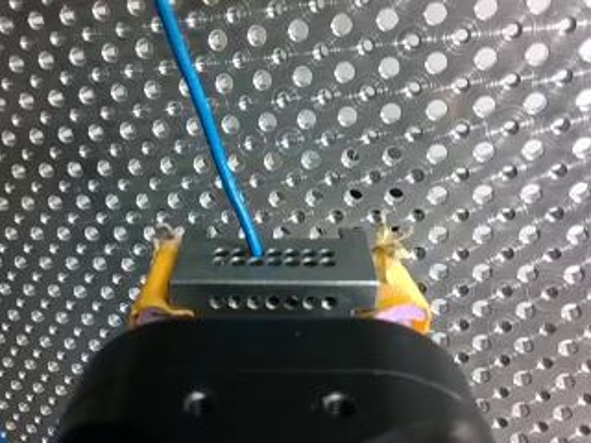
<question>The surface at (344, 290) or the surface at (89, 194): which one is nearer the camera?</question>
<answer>The surface at (344, 290).</answer>
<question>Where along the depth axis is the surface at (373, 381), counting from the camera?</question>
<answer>7.6 cm.</answer>
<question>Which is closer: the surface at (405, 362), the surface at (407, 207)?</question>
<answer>The surface at (405, 362).</answer>
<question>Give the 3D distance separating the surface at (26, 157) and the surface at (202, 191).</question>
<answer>11.3 cm.</answer>
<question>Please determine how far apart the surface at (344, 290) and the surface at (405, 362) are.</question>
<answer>3.4 cm.</answer>
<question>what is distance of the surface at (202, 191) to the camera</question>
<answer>29.8 cm.</answer>
